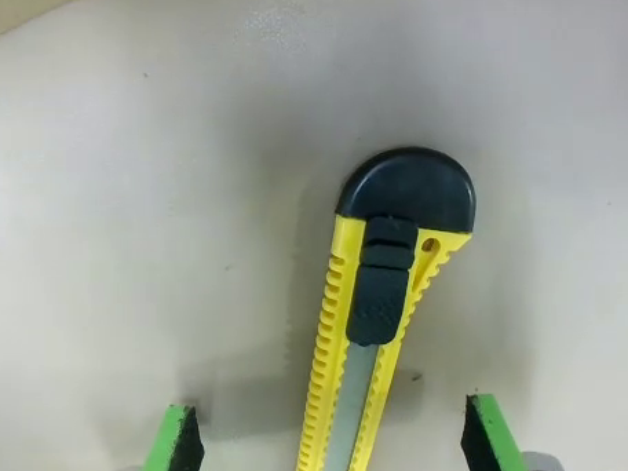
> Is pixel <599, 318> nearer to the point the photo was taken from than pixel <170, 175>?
No.
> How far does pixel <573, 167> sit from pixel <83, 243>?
Approximately 0.148 m.
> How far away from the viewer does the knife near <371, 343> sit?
Approximately 0.137 m.
